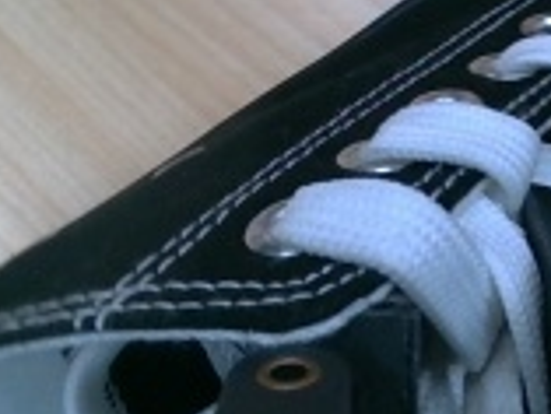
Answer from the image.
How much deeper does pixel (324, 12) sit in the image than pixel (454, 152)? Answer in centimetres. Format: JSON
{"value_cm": 7.5}

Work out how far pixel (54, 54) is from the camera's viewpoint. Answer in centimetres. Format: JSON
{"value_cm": 16.4}

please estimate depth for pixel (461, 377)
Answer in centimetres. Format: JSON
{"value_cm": 8.7}

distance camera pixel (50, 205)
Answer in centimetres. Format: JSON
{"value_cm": 16.2}

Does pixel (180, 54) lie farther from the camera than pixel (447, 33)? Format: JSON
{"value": true}

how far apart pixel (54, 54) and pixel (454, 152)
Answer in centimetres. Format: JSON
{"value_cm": 10.1}

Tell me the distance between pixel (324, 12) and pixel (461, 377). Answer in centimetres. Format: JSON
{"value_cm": 10.1}

